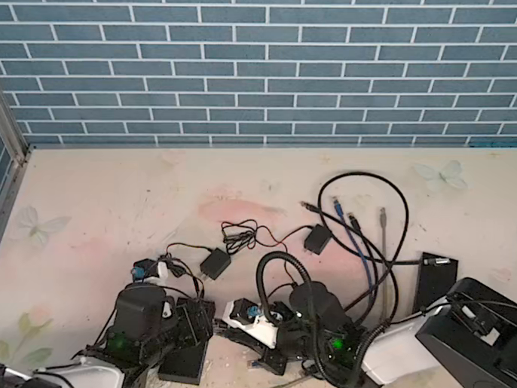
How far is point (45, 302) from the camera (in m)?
0.993
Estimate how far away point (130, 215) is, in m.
1.123
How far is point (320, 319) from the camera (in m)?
0.754
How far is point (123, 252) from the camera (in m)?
1.065
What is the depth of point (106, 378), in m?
0.638
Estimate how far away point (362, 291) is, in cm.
100.5
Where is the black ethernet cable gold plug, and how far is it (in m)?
(320, 212), 1.116 m
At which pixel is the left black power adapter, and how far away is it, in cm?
(218, 262), 103.0 cm
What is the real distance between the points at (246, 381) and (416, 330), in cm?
41.5
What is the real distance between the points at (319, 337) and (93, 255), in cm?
50.9
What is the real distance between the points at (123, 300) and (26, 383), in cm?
24.4
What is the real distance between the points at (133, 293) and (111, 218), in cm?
41.3
